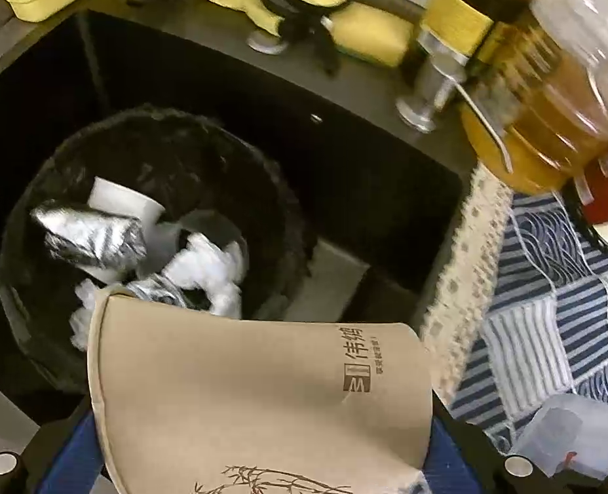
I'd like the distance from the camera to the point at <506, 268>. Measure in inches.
It's roughly 10.7 inches from the lens.
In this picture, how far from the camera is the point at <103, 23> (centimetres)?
Its depth is about 32.3 centimetres.
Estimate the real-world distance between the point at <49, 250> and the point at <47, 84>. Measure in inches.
I'd say 7.0 inches.
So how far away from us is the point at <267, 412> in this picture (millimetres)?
The point at <267, 412> sits about 91 millimetres away.
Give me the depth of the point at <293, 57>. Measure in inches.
The point at <293, 57> sits about 12.5 inches away.
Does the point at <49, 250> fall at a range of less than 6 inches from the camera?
No.
